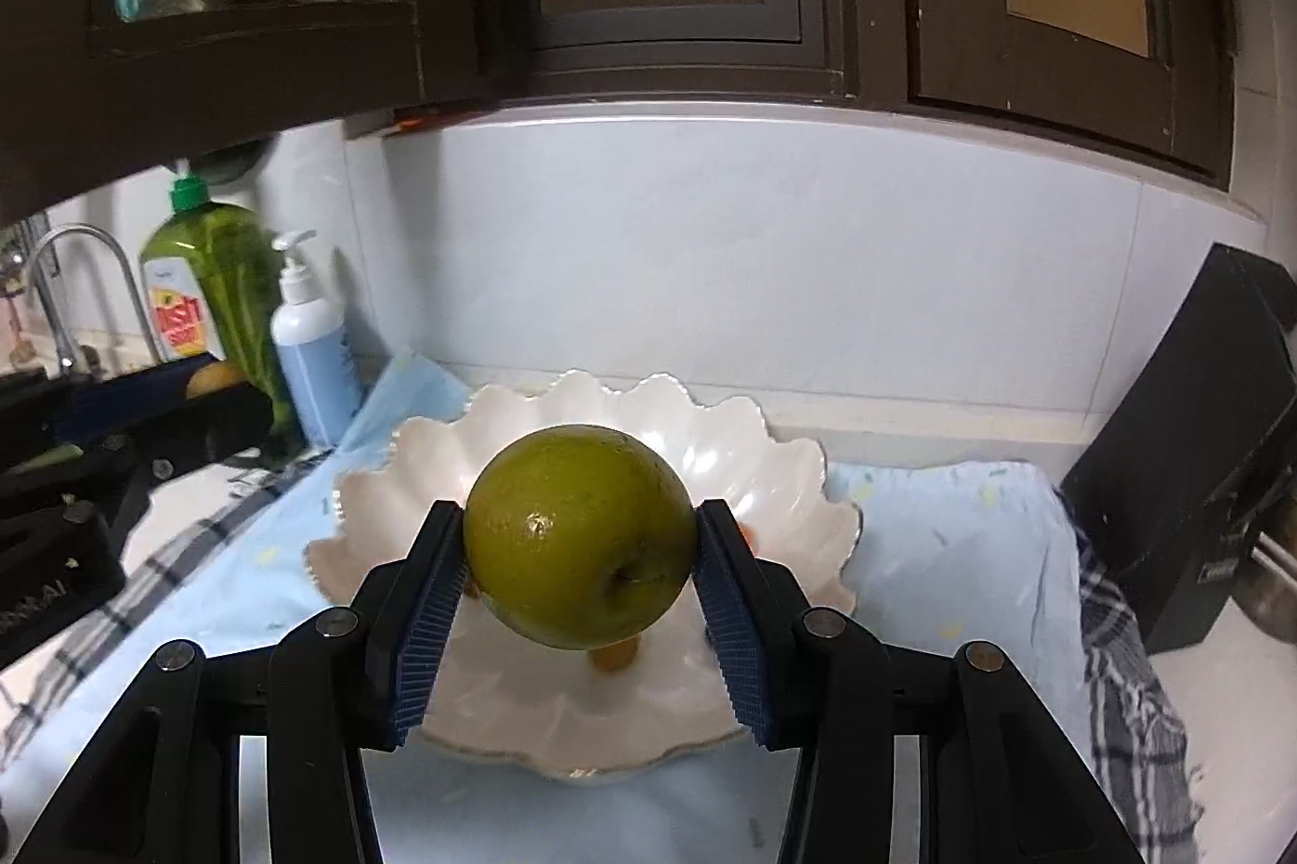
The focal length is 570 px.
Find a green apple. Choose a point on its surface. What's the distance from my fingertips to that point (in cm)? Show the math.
Where the fingertips would meet: pixel (584, 516), depth ≈ 12.9 cm
Green apple: pixel (578, 530), depth ≈ 9.6 cm
Forward = object depth − fingertip depth = 9.6 − 12.9 = -3.3 cm
Right of the fingertips ≈ -0.1 cm
Down from the fingertips ≈ -0.7 cm
Straight-line distance = √(forward² + right² + down²) = √((-3.3)² + (-0.1)² + (-0.7)²) = 3.4 cm
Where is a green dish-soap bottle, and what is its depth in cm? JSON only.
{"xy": [211, 266], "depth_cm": 36.0}
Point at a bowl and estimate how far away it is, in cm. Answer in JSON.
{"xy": [511, 697], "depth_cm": 24.4}
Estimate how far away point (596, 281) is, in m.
0.392
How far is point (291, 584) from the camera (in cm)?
31.7
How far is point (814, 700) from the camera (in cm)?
6.5
